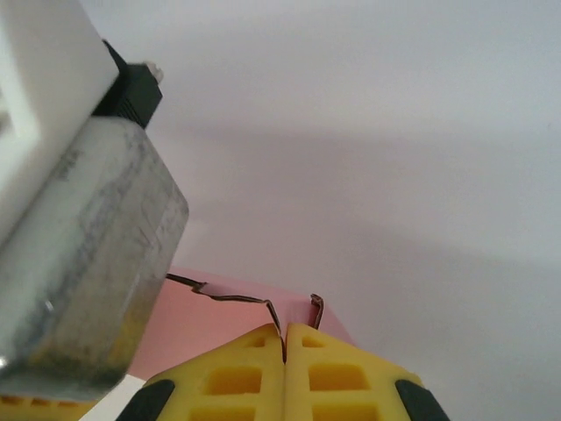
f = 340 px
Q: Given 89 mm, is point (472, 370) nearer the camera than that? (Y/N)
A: N
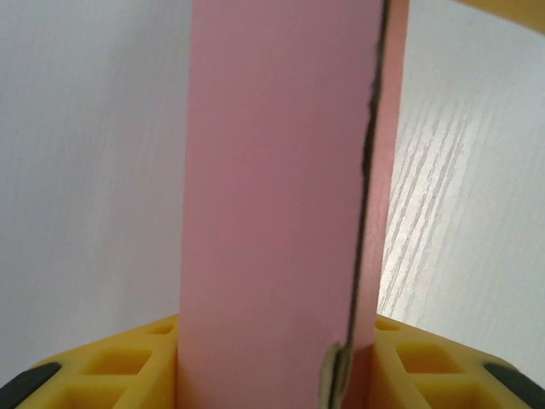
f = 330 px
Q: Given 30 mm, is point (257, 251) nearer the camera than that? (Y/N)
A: N
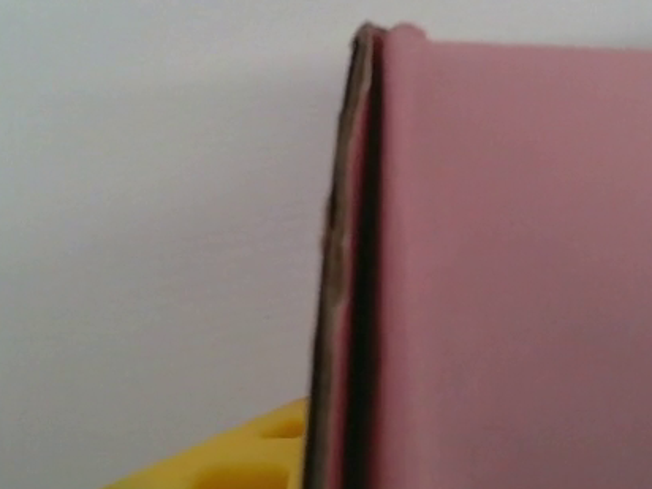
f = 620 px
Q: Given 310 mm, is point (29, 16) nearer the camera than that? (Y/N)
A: Y
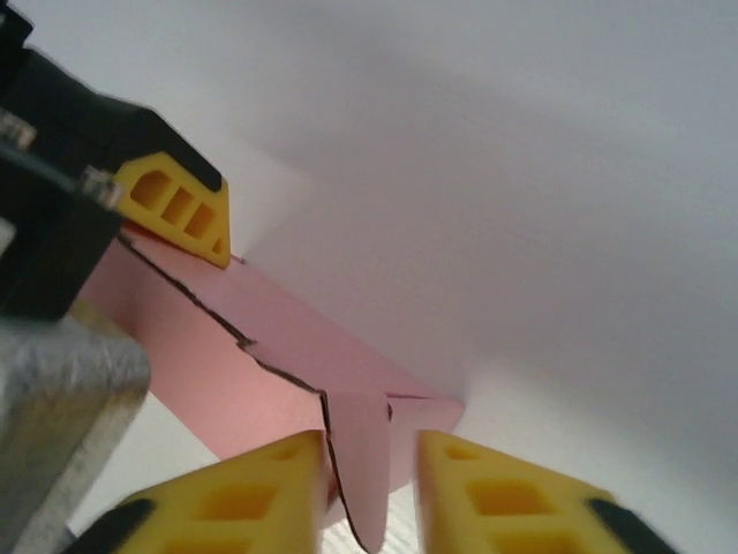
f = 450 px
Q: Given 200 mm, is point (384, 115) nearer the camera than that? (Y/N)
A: N
